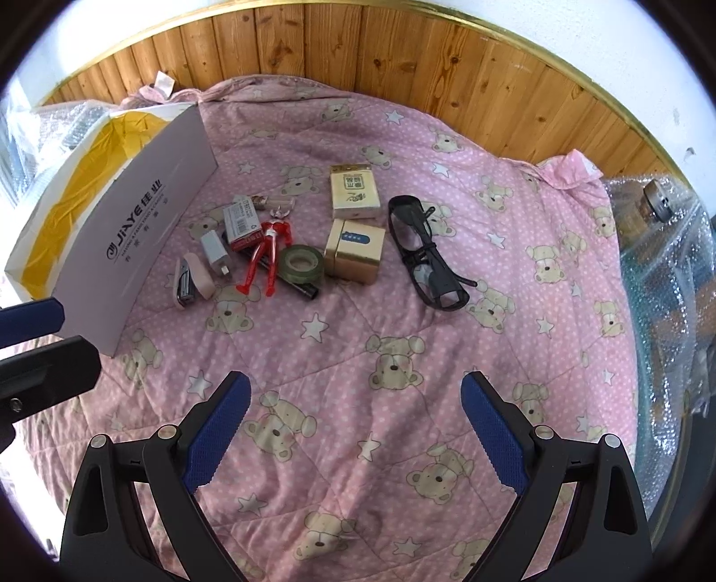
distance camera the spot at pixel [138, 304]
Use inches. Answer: approximately 10.2 in
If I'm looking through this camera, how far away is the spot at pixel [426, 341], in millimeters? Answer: approximately 267 mm
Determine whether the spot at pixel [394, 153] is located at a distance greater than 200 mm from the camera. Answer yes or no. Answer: yes
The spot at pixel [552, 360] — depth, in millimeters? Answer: approximately 263 mm
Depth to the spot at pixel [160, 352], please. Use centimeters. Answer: approximately 23.9 cm
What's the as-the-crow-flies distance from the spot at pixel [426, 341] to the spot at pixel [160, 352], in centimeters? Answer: approximately 28.2 cm
